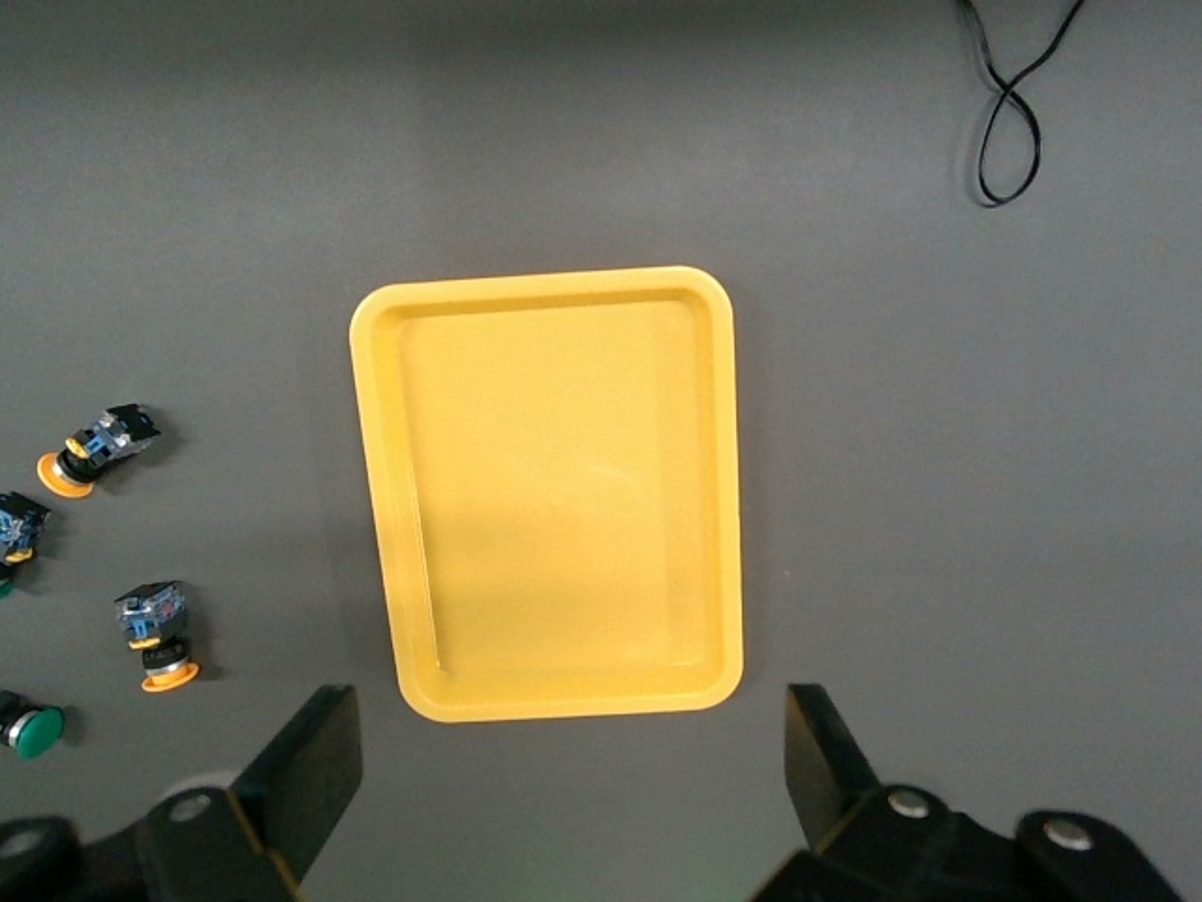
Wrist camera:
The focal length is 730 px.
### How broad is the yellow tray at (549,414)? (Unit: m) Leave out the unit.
0.265

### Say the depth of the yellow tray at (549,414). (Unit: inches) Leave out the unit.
21.4

